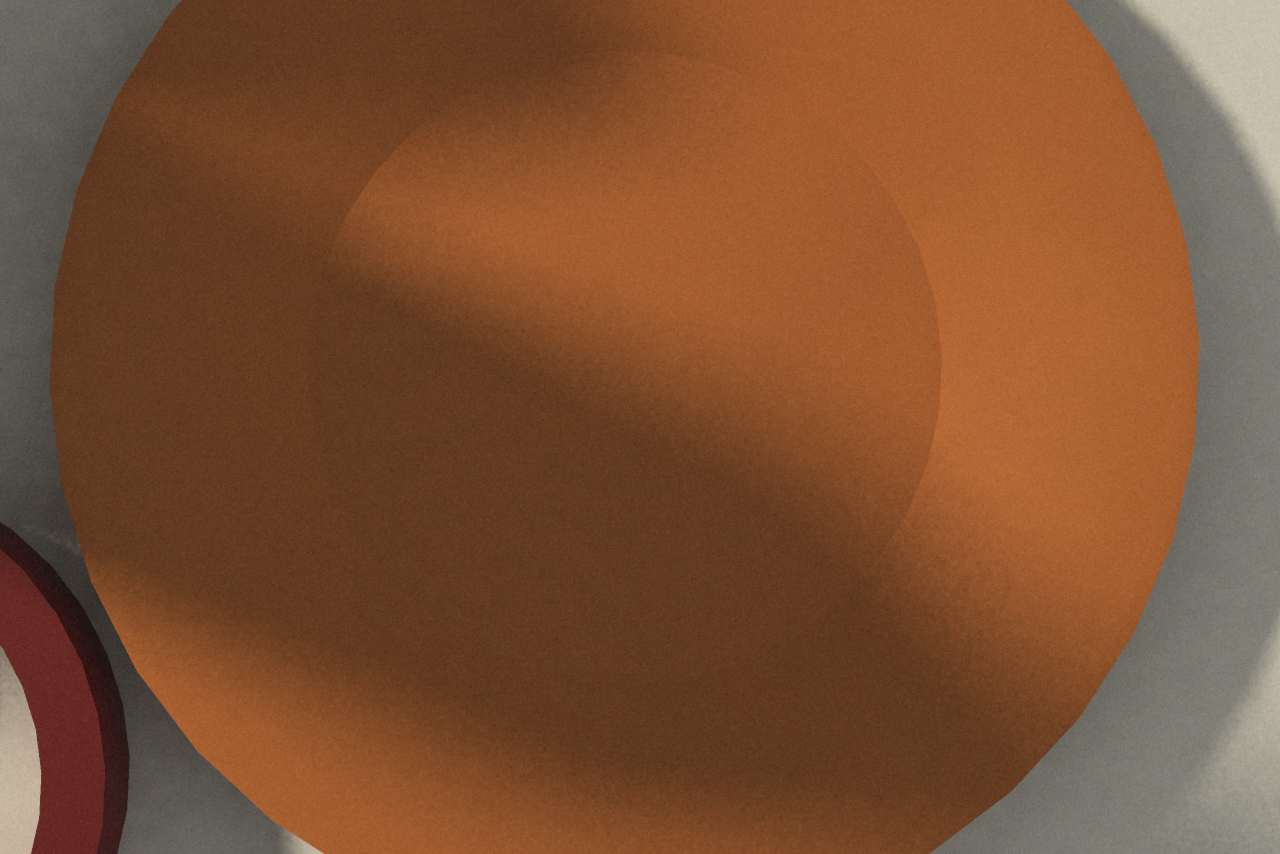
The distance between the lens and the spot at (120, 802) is 51.6 cm.
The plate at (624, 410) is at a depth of 52.0 cm.
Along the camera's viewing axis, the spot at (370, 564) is 52.0 cm out.
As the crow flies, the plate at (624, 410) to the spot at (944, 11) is 7.9 cm.
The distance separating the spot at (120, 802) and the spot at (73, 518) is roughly 4.6 cm.
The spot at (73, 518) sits 50.7 cm from the camera.
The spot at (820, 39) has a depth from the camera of 51.7 cm.
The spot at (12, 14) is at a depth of 52.5 cm.
